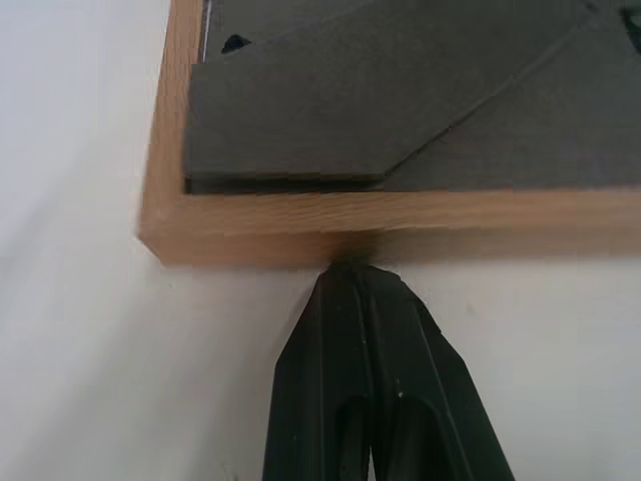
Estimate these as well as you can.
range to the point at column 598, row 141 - 9.1 centimeters.
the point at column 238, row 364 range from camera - 8.9 centimeters.
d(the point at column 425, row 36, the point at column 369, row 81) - 2.2 centimeters.
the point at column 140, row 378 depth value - 8.8 centimeters.
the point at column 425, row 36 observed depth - 9.6 centimeters.
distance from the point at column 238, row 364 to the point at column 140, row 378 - 2.3 centimeters.
